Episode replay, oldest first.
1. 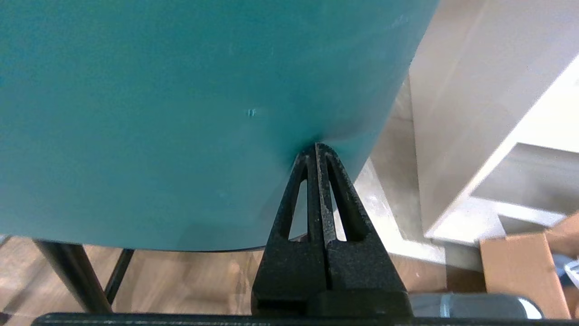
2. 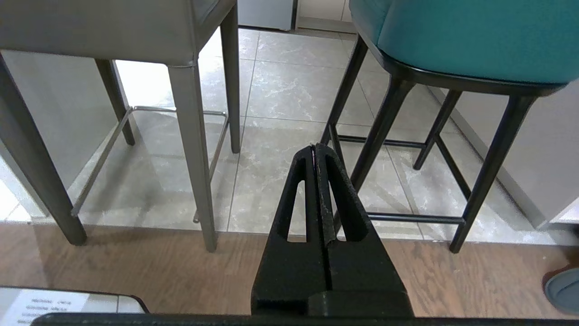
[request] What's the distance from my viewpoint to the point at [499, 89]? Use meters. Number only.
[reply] 0.523
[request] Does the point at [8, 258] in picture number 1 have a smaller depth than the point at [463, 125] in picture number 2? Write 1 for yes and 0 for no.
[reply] 1
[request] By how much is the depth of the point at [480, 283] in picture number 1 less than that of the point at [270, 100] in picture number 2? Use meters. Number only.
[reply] 0.671
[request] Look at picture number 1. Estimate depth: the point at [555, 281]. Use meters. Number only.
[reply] 0.571
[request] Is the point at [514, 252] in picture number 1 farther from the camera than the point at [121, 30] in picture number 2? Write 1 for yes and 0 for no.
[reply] 1
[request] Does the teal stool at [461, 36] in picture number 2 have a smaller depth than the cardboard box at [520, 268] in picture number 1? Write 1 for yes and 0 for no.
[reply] 1
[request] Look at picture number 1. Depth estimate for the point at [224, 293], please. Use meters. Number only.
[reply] 0.741
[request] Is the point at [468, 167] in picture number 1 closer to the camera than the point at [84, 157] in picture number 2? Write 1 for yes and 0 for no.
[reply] 1
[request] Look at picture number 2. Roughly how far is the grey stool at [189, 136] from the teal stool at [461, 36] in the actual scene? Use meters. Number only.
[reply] 0.490
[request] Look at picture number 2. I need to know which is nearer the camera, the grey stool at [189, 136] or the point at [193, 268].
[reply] grey stool at [189, 136]
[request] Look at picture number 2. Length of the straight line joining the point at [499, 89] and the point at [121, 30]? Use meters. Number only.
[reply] 0.637
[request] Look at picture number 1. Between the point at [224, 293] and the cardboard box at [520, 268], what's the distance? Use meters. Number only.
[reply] 0.693
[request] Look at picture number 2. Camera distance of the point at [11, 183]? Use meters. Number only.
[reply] 0.720
